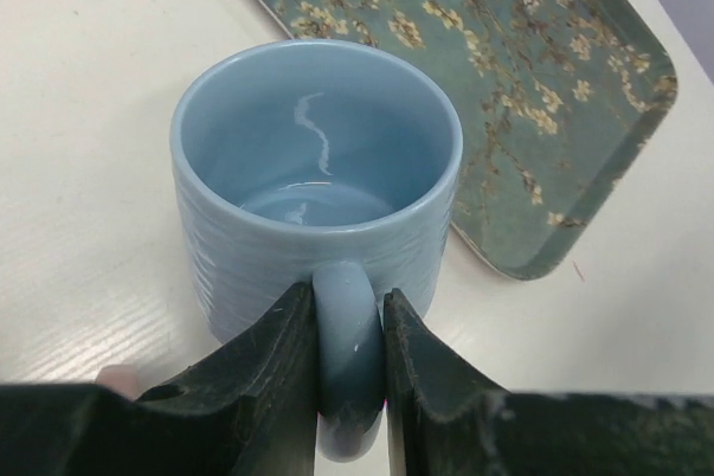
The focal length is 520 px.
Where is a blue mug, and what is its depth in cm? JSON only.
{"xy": [319, 140], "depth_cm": 20.0}
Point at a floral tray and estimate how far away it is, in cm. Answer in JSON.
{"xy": [510, 19], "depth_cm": 41.2}
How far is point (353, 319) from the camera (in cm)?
11.7
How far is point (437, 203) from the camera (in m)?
0.15
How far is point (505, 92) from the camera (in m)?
0.39
